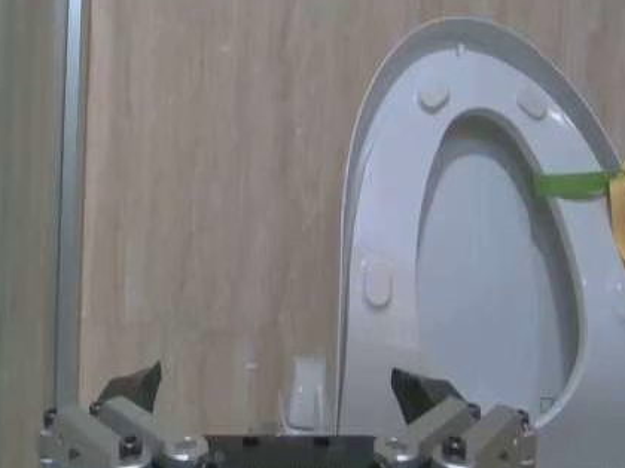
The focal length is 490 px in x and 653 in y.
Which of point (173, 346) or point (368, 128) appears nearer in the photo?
point (368, 128)

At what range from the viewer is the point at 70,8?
0.777 metres

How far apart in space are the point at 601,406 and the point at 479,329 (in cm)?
14.2

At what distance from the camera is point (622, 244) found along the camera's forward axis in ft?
2.027

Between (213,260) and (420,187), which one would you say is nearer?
(420,187)

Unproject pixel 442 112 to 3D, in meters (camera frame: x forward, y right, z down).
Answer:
(0.647, 0.164, -0.118)

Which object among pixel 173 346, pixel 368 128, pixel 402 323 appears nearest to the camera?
pixel 402 323

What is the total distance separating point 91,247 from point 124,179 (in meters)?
0.108

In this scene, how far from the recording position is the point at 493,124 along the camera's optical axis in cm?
67.5

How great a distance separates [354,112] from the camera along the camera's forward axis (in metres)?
0.919

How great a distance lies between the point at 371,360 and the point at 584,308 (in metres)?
0.262

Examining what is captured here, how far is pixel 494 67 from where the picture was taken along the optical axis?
0.692 metres

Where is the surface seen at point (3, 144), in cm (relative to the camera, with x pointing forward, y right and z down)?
(63.4, -43.4, -9.4)

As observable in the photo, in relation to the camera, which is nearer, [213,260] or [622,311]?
[622,311]

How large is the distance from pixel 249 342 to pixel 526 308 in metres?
0.450

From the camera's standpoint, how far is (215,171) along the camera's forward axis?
868mm

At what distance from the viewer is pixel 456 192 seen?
2.200ft

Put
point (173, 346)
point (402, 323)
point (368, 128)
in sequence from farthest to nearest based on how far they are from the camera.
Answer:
1. point (173, 346)
2. point (368, 128)
3. point (402, 323)

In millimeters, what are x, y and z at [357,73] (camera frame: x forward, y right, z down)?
(923, 80, -226)

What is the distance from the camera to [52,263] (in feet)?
2.589

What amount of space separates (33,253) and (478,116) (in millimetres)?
693

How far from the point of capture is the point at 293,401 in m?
0.735

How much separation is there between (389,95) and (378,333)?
0.249m
